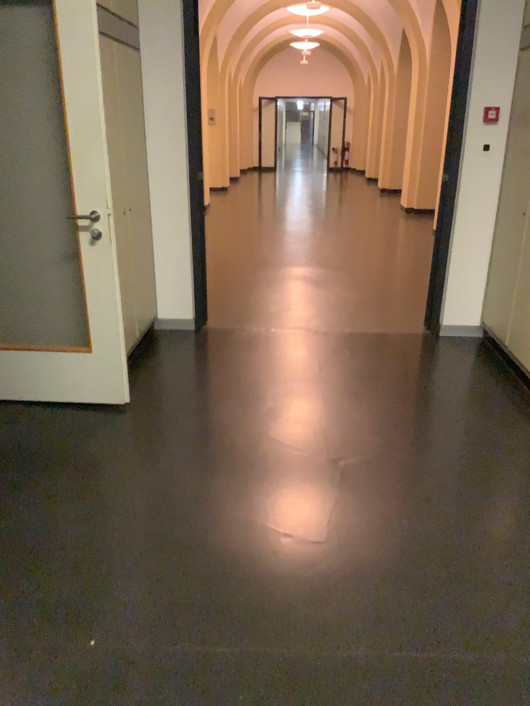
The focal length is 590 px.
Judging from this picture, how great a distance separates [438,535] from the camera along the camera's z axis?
2.17m

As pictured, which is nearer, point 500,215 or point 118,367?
point 118,367

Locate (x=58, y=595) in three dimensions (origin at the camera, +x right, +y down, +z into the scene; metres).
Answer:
(-0.65, 0.80, 1.88)

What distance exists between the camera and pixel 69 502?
91.8 inches

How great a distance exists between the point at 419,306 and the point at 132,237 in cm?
231

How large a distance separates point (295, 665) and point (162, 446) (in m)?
1.31

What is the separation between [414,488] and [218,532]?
842 mm

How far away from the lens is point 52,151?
281cm

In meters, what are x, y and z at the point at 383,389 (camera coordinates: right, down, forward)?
(0.68, 0.25, 3.37)

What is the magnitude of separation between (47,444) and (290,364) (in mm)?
1541

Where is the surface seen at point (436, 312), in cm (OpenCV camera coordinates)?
(123, -24, 421)

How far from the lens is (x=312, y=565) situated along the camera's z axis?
201 cm

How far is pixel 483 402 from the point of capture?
319 cm

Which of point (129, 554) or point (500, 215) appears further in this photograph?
point (500, 215)

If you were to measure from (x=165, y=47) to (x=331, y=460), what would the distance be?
295cm

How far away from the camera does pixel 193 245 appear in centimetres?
415

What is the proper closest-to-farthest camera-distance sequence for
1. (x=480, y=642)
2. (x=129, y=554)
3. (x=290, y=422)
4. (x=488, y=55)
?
(x=480, y=642) < (x=129, y=554) < (x=290, y=422) < (x=488, y=55)

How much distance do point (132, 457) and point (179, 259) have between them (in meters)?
1.88

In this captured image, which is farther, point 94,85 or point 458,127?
point 458,127

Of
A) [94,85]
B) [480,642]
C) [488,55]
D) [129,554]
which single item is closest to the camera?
[480,642]

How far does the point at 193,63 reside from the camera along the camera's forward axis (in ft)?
12.4

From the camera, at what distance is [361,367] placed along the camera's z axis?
366 cm

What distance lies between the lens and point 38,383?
3.11 metres
